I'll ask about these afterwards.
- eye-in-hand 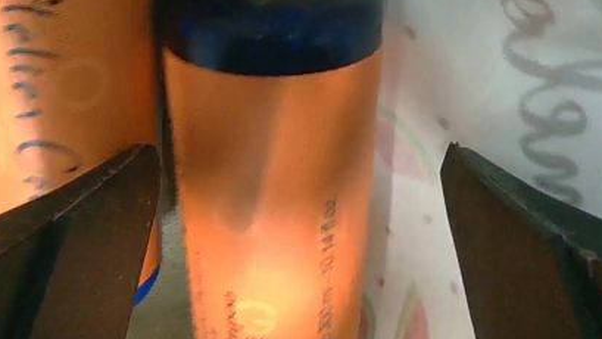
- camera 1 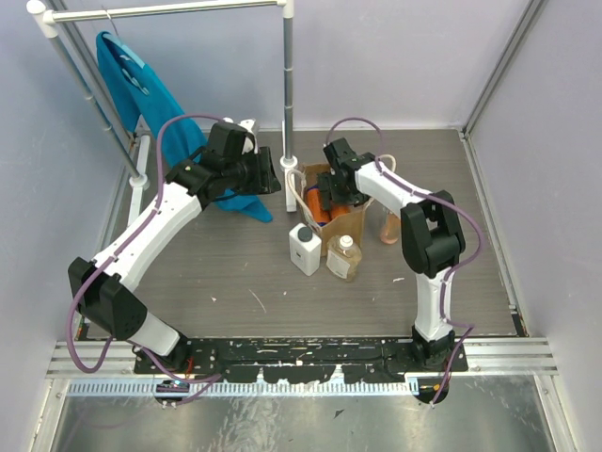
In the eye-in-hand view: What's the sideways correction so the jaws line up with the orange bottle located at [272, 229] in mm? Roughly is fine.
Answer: left: 6mm
